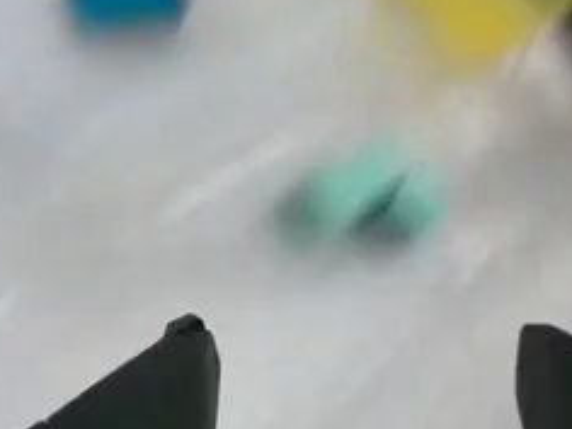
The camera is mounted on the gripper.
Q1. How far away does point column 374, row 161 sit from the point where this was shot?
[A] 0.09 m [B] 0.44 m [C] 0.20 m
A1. [B]

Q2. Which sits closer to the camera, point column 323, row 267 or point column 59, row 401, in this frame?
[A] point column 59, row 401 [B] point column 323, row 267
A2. [A]

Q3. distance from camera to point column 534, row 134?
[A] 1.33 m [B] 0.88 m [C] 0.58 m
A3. [C]

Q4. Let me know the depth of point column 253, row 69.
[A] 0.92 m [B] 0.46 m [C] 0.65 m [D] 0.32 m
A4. [B]

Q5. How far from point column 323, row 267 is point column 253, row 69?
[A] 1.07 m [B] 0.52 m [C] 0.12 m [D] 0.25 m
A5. [C]

